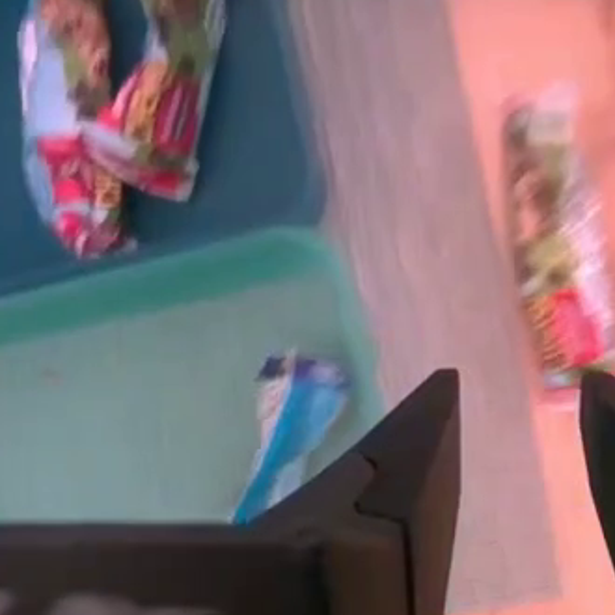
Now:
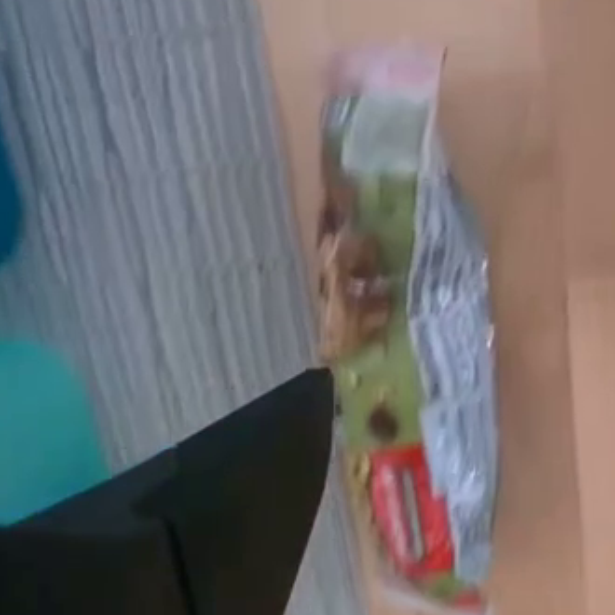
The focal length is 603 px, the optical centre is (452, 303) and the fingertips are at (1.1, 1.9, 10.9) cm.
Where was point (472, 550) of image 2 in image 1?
[610, 352]
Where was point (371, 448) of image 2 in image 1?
[550, 290]
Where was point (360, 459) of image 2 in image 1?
[542, 298]
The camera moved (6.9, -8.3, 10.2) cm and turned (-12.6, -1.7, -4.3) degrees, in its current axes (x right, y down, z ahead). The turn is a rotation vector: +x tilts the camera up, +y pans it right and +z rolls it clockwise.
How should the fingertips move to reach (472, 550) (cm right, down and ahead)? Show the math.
Match in image 1: (610, 352)
Lens distortion: small
Corrected for the turn = (610, 352) rotated by (12.6, 1.7, 4.3) degrees = (631, 231)
Parallax in y = 231 - 550 = -319 px
Pixels from centre = 231 - 303 = -72 px
Depth = (focal length * move down - pixels from centre * move ahead) / parallax = (603 * (-8.3) - (-72) * 10.2) / (-319) = (-5004.9 - (-734.4)) / (-319) = -4270.5 / (-319) = 13.4 cm
Right of the camera = (x - centre x) * depth / focal length = (472 - 452) * 13.4 / 603 = 0.4 cm
Down from the camera = (y - centre y) * depth / focal length = (550 - 303) * 13.4 / 603 = 5.5 cm
Offset = (right, down, depth) - fingertips = (0.4, 5.5, 13.4) - (1.1, 1.9, 10.9) = (-0.7, 3.6, 2.5) cm
Is that point where the fingertips would close? no
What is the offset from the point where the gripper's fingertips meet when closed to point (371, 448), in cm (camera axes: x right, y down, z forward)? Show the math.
Match in image 1: (550, 290)
Lens distortion: small
Corrected for the turn = (550, 290) rotated by (12.6, 1.7, 4.3) degrees = (577, 163)
Parallax in y = 163 - 448 = -285 px
Pixels from centre = 163 - 303 = -140 px
Depth = (focal length * move down - pixels from centre * move ahead) / parallax = (603 * (-8.3) - (-140) * 10.2) / (-285) = (-5004.9 - (-1428)) / (-285) = -3576.9 / (-285) = 12.6 cm
Right of the camera = (x - centre x) * depth / focal length = (371 - 452) * 12.6 / 603 = -1.7 cm
Down from the camera = (y - centre y) * depth / focal length = (448 - 303) * 12.6 / 603 = 3.0 cm
Offset = (right, down, depth) - fingertips = (-1.7, 3.0, 12.6) - (1.1, 1.9, 10.9) = (-2.8, 1.1, 1.7) cm
Is that point where the fingertips would close? maybe
